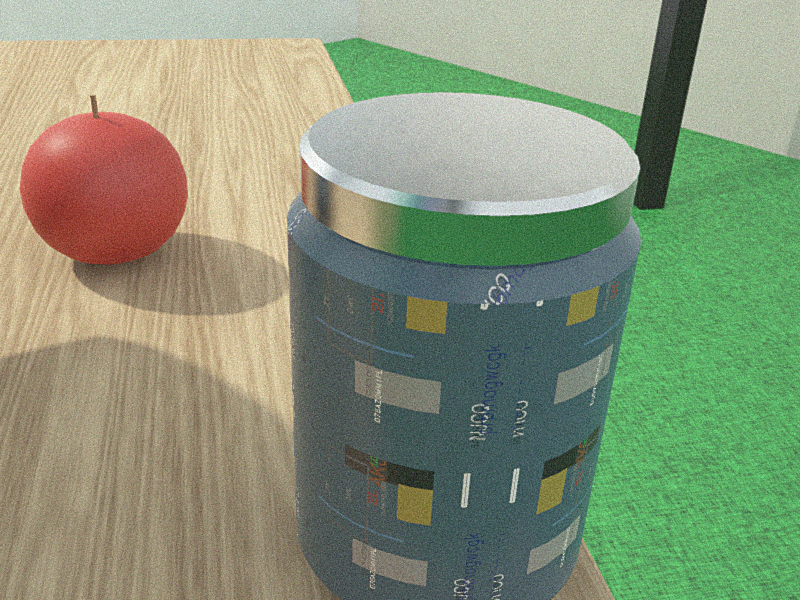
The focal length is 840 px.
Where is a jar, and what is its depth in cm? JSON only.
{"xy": [454, 341], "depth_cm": 17.4}
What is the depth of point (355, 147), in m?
0.189
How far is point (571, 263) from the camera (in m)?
0.177
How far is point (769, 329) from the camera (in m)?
1.954
